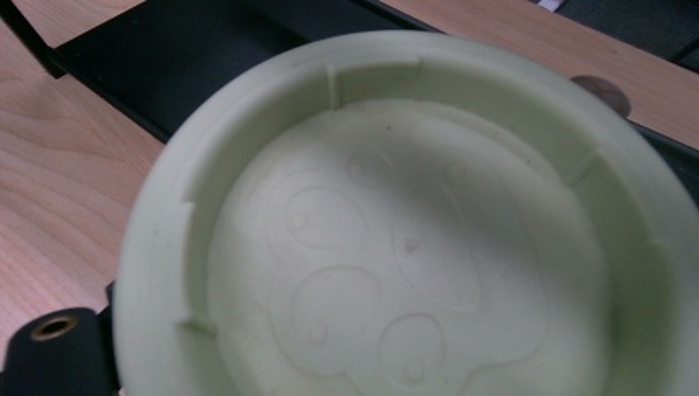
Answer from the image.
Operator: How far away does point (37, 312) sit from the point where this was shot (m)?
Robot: 0.170 m.
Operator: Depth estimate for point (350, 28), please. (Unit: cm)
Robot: 27.4 cm.
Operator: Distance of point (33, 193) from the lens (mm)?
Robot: 202 mm.
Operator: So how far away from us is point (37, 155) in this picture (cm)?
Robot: 21.4 cm.
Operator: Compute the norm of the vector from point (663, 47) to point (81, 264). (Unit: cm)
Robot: 174.7 cm.
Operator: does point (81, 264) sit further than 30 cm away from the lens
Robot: No.
